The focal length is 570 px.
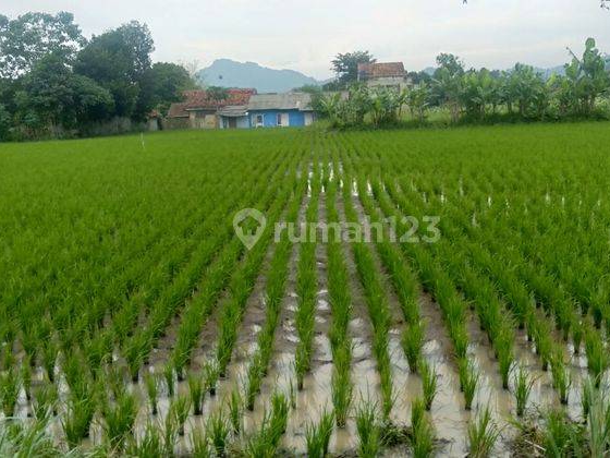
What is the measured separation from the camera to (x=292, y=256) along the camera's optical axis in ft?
16.1

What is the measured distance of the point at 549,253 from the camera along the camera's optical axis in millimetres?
4058

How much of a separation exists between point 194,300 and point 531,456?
218 cm

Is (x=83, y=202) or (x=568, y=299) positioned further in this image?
(x=83, y=202)

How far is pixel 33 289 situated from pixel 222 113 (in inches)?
1477

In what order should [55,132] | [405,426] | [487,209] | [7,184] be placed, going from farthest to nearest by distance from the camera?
[55,132] > [7,184] > [487,209] > [405,426]

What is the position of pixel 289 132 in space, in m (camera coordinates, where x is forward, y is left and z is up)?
(26.83, 0.73, 4.55)

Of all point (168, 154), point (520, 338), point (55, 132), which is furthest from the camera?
point (55, 132)

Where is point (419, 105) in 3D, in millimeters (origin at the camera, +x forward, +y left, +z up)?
(22341, -4577, 4921)

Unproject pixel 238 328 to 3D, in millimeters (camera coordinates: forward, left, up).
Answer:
(3316, 387, -578)

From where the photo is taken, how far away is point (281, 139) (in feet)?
67.9

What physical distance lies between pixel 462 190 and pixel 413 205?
4.46 feet

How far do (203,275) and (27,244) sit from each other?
1708 millimetres

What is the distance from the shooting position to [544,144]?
12.1 meters

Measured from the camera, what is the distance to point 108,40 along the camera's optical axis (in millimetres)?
29944

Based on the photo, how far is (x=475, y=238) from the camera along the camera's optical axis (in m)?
4.83

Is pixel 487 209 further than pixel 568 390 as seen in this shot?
Yes

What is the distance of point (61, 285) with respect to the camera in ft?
12.6

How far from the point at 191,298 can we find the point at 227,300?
25 cm

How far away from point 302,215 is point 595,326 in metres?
3.96

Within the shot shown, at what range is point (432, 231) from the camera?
17.0ft

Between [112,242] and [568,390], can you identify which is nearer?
[568,390]

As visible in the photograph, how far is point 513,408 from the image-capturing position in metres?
2.36
